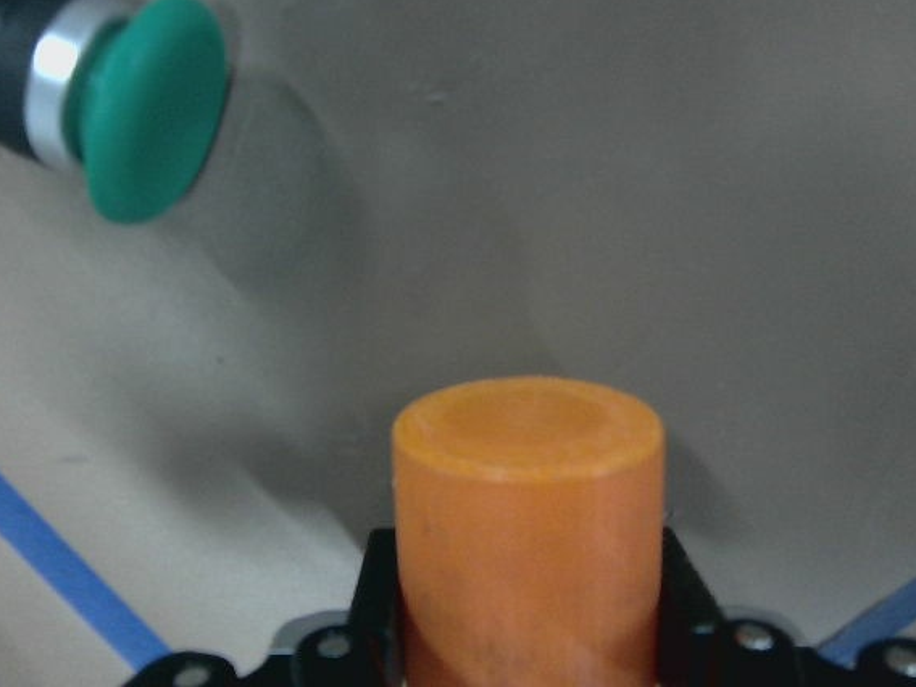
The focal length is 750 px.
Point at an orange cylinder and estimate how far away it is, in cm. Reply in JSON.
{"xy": [529, 478], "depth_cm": 11.6}
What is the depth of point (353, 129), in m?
0.148
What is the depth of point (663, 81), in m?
0.148
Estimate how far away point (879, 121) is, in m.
0.152
